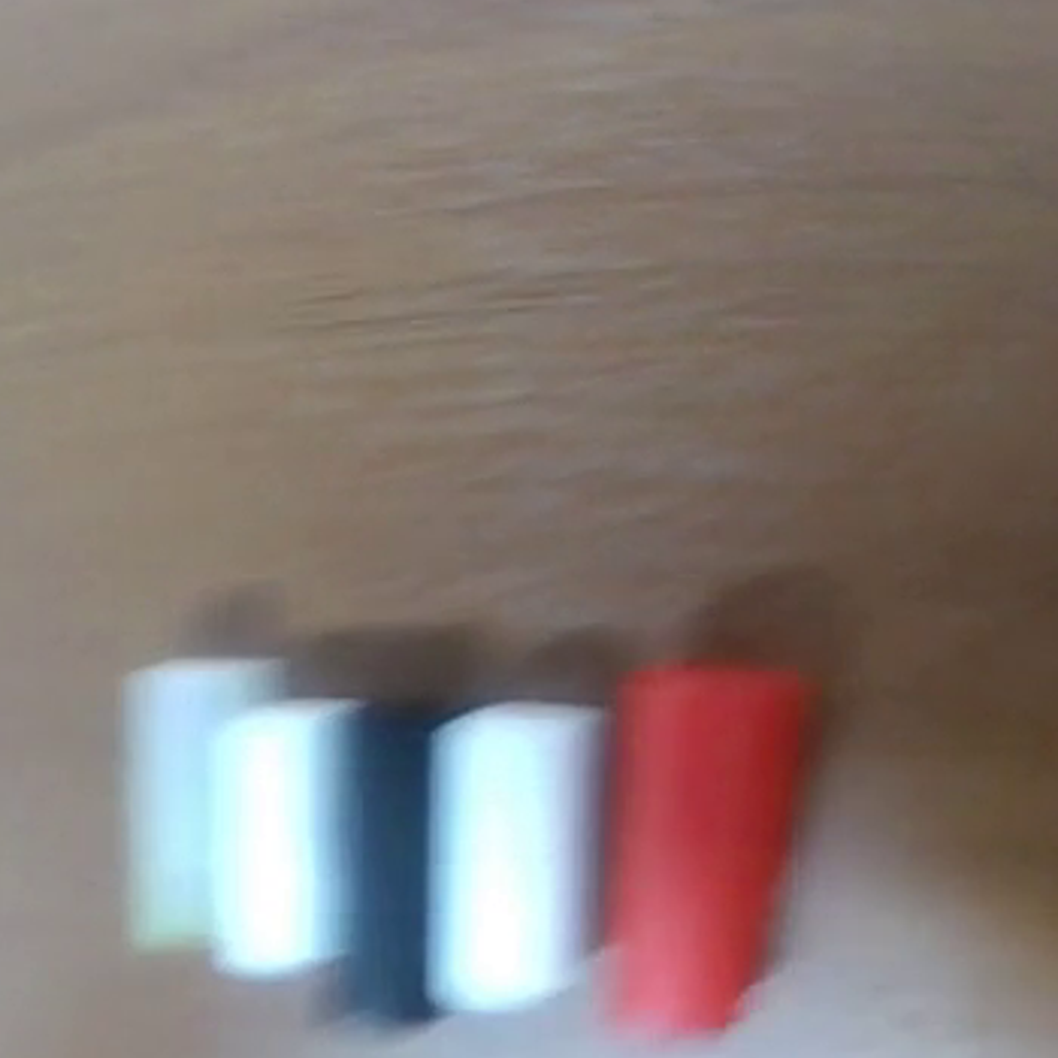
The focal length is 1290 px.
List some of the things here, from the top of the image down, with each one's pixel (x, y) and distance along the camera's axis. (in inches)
1. red marker cap: [708, 757], 5.0 in
2. white marker cap: [279, 778], 6.1 in
3. white marker cap: [515, 799], 5.5 in
4. black marker: [382, 968], 6.0 in

